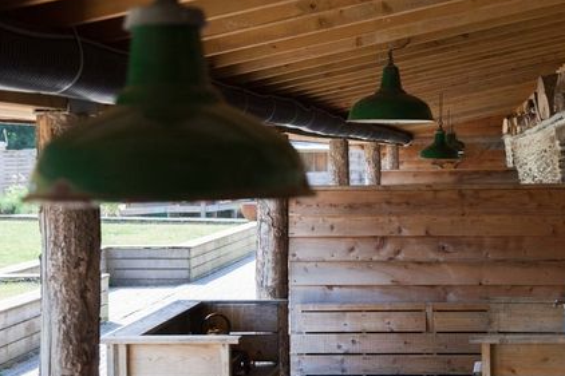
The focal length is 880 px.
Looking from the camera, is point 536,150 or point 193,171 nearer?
point 193,171

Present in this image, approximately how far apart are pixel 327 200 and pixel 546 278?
2.06m

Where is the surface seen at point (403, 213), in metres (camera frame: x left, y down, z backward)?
(-1.08, 0.23, -7.78)

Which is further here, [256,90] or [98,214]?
[256,90]

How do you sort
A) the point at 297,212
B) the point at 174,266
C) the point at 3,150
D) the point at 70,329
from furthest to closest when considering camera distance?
the point at 3,150 → the point at 174,266 → the point at 297,212 → the point at 70,329

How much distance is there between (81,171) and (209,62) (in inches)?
186

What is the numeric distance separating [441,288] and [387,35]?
2.64 m

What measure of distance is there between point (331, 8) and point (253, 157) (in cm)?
360

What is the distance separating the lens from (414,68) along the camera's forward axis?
874cm

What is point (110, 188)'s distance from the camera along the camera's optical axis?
1.41 m

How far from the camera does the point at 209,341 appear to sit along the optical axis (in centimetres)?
515

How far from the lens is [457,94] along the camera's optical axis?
1258 centimetres

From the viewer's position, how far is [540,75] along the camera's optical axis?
36.0ft

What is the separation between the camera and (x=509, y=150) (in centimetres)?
1864

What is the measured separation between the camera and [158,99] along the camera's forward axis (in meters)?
1.54

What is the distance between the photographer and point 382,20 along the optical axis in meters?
5.84

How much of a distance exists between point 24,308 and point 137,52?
11.8m

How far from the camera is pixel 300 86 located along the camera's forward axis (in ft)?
26.6

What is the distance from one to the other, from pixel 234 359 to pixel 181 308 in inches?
32.0

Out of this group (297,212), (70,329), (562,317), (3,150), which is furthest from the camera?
(3,150)

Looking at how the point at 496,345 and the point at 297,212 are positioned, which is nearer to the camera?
the point at 496,345

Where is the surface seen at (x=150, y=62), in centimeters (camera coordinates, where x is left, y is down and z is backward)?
(23, -22, -158)

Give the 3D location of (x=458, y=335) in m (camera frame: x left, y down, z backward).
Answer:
(-1.57, 1.31, -7.72)
